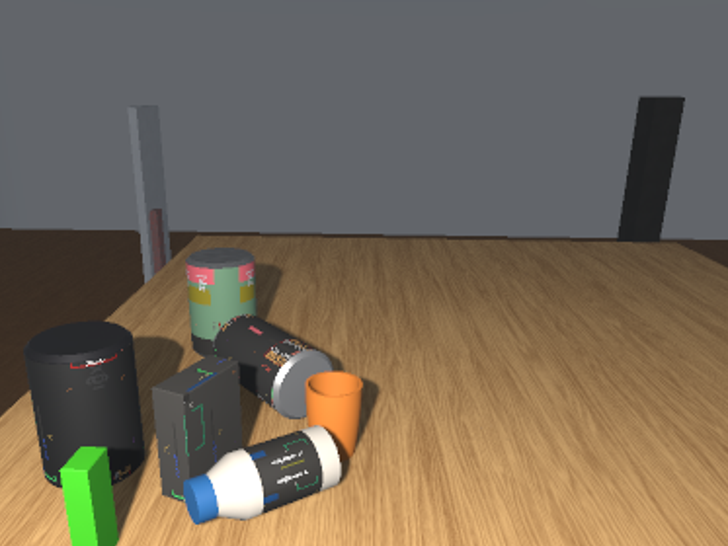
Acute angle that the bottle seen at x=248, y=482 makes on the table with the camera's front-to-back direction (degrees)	55
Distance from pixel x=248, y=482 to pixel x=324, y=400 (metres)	0.092
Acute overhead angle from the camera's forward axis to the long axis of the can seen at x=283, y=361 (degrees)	40
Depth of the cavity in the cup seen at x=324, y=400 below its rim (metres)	0.056
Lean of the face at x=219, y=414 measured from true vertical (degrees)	0
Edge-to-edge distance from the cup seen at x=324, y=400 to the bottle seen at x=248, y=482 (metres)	0.010
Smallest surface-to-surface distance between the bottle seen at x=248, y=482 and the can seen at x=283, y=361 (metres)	0.064
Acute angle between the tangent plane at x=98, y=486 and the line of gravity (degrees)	1
